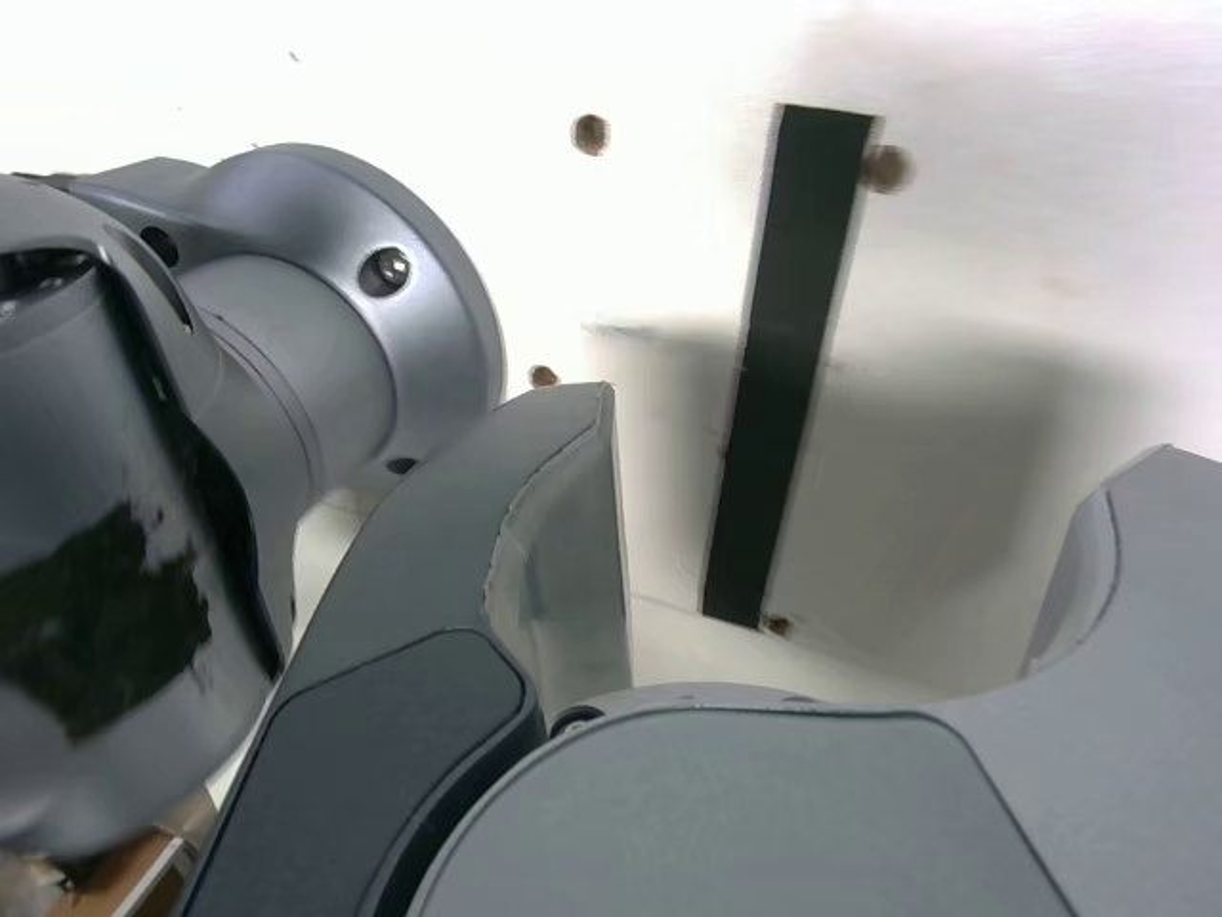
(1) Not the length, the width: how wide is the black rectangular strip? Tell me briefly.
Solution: In reality, the black rectangular strip is 0.7 inches wide.
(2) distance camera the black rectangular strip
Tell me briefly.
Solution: Measured from the camera, the black rectangular strip is 6.5 inches away.
